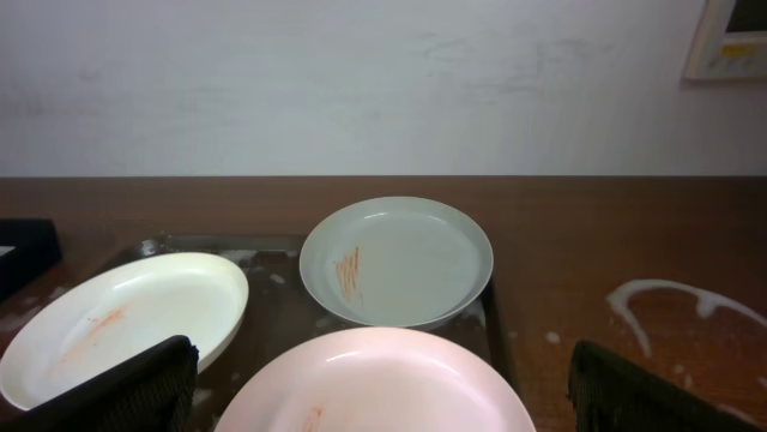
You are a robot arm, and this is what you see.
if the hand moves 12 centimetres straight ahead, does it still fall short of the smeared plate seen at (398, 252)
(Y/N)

Y.

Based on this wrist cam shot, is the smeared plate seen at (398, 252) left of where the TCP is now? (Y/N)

N.

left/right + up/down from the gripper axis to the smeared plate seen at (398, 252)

1.8 centimetres right, 13.8 centimetres down.

